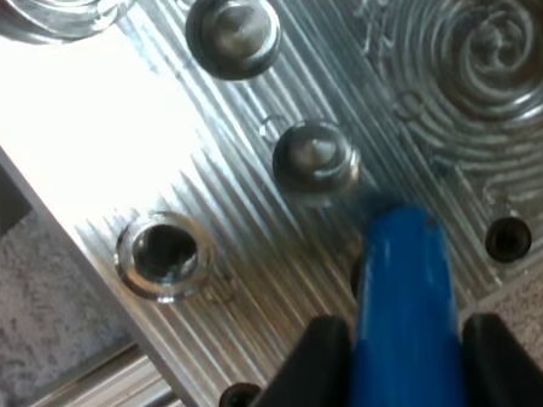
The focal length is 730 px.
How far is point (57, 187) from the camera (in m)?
0.147
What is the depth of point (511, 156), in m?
0.157
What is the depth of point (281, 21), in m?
0.146
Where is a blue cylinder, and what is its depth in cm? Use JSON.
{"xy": [408, 372], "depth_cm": 9.0}
